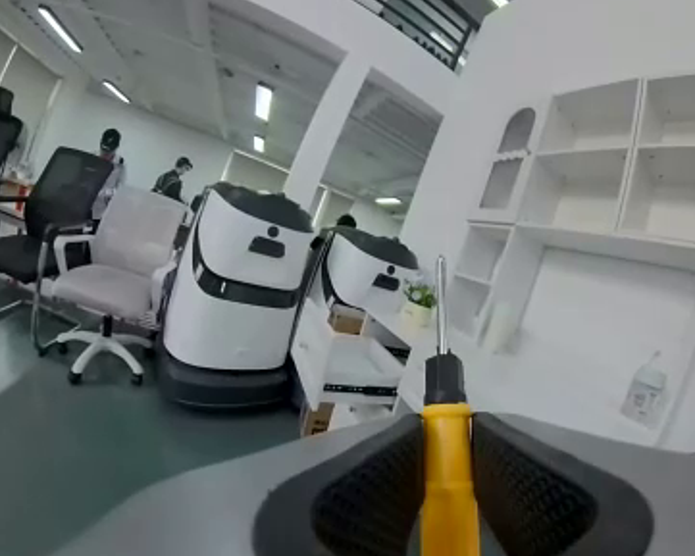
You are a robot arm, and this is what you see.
Of the handle near column 449, row 520 and the spot at column 295, row 247, which one is farther from the camera? Answer: the spot at column 295, row 247
Of the spot at column 557, row 526 and the spot at column 459, row 87, which one is farther from the camera? Answer: the spot at column 459, row 87
Of the spot at column 289, row 360 and the spot at column 686, row 278, which one is farther from the camera? Answer: the spot at column 289, row 360
camera to the spot at column 509, row 320 distance pls
[centimeters] Answer: 95.0 cm
What's the distance from my viewpoint to the spot at column 607, row 224? [centimeters] Answer: 78.8 cm
How long would a straight line from the spot at column 295, row 247 to the handle near column 449, row 520 be? [centimeters] Answer: 141.6 cm
What's the distance between the spot at column 686, row 278 and the spot at column 459, row 87? [centimeters] Answer: 245.7 cm
How far from the spot at column 557, row 526 is the spot at column 607, row 224? [centimeters] Answer: 120.1 cm
